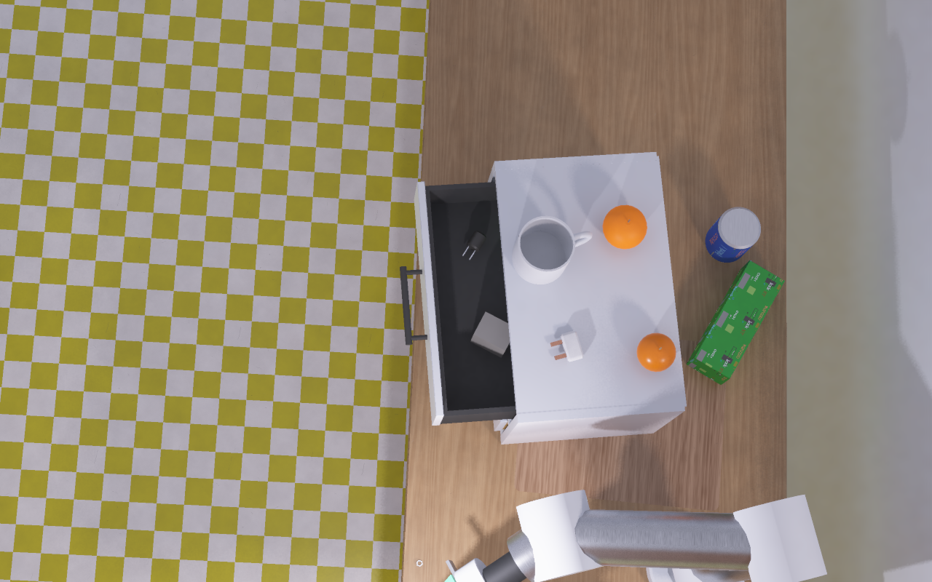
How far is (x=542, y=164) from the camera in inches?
106.76

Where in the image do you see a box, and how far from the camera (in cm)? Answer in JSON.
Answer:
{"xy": [735, 322], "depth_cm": 288.5}

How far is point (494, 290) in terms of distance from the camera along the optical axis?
9.145ft

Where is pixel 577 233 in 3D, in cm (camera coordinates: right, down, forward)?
(17.2, -8.9, 261.1)

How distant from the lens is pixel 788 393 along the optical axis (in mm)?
3504

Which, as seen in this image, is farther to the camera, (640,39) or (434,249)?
(640,39)

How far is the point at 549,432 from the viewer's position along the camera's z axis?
2770 mm

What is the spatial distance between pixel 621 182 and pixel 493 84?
41.0 cm

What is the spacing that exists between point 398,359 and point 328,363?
148 mm

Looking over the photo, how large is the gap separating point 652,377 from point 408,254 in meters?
1.063

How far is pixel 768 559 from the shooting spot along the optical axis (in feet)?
7.886

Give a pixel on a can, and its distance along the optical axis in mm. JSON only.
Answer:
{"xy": [732, 234], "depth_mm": 2875}

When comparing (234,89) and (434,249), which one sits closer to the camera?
(434,249)

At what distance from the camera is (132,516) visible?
3.445 meters

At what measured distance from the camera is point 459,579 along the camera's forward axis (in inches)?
101.71

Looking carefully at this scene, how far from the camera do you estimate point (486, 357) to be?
276.2cm

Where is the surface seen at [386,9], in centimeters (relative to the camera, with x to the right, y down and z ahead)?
(-17.5, -61.8, 372.2)

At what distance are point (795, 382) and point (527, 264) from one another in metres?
1.068

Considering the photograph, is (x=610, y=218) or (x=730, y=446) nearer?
(x=610, y=218)
